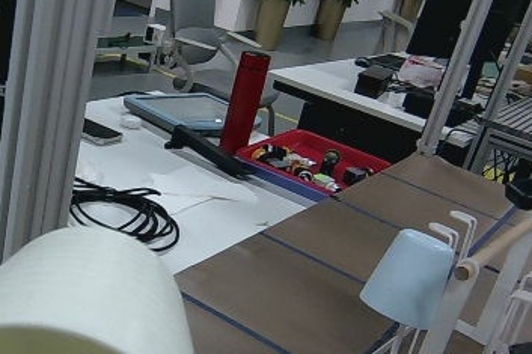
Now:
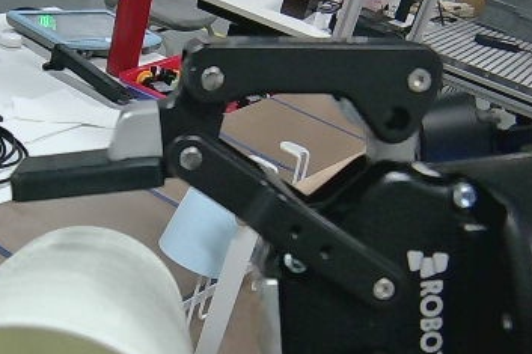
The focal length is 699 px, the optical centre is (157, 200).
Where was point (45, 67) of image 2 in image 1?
[167, 146]
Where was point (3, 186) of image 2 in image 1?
[165, 252]
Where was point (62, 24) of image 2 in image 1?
[172, 107]
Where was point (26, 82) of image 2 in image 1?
[154, 159]
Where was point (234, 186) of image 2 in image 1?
moved
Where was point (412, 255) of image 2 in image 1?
out of view
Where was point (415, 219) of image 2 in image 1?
out of view
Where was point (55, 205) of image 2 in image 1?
[235, 268]
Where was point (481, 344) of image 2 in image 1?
out of view
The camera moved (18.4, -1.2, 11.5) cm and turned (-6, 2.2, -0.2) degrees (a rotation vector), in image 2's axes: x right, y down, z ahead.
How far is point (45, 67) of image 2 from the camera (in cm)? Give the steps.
In image 1: (167, 146)
Lens distortion: small
Without the rotation = (167, 146) rotated by (6, -2.2, 0.2) degrees = (140, 71)
Parallax in x = 140 − 45 = 95 px
Pixels from centre = 140 − 157 = -17 px
Depth = (focal length × move right − pixels from centre × move ahead) / parallax = (699 × 18.4 − (-17) × 11.5) / 95 = (12861.6 − (-195.5)) / 95 = 13057.1 / 95 = 137.4 cm
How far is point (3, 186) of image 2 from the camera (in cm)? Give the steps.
In image 1: (165, 252)
Lens distortion: small
Without the rotation = (165, 252) rotated by (6, -2.2, 0.2) degrees = (138, 179)
Parallax in x = 138 − 3 = 135 px
Pixels from centre = 138 − 157 = -19 px
Depth = (focal length × move right − pixels from centre × move ahead) / parallax = (699 × 18.4 − (-19) × 11.5) / 135 = (12861.6 − (-218.5)) / 135 = 13080.1 / 135 = 96.9 cm
